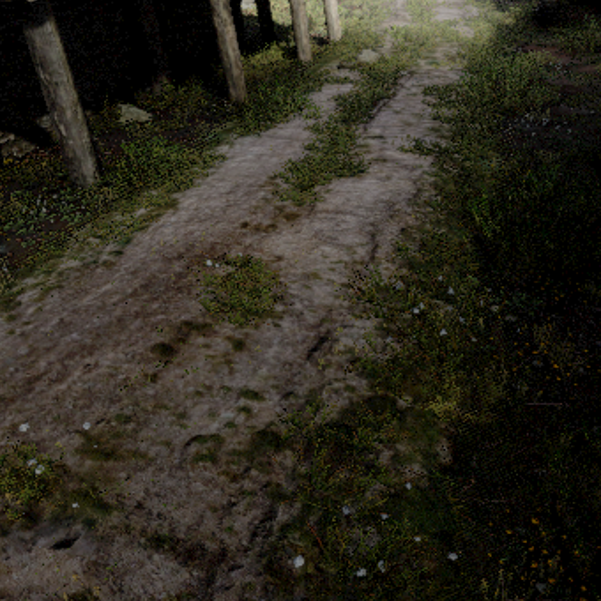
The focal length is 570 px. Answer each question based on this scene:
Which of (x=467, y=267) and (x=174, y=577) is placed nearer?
(x=174, y=577)

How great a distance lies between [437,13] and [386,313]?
18437 mm

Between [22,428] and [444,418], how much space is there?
9.75 feet

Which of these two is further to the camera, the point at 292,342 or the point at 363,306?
the point at 363,306

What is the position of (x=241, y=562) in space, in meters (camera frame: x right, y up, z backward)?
(-0.31, -1.43, -3.22)

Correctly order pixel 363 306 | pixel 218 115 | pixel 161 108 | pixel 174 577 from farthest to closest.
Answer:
pixel 161 108
pixel 218 115
pixel 363 306
pixel 174 577

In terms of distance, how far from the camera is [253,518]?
344cm

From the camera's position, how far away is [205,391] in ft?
14.5

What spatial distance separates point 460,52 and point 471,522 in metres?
13.5

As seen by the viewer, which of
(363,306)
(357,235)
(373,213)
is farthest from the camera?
(373,213)

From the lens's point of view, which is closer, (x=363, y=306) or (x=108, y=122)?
(x=363, y=306)

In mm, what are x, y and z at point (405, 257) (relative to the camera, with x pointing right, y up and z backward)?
(1134, 464, -5899)

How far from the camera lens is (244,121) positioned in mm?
10581

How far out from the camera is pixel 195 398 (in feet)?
14.4

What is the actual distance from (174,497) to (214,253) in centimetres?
313

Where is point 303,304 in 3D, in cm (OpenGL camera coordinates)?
(5, -3, -532)

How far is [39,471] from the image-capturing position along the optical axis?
392 cm

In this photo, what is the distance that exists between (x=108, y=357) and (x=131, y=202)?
3048mm

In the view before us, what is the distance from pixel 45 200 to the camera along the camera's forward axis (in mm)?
7829

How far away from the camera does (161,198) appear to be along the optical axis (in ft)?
23.8

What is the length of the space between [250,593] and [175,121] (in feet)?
32.3

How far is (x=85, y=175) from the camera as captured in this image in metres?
8.46

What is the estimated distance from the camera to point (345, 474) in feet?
12.0
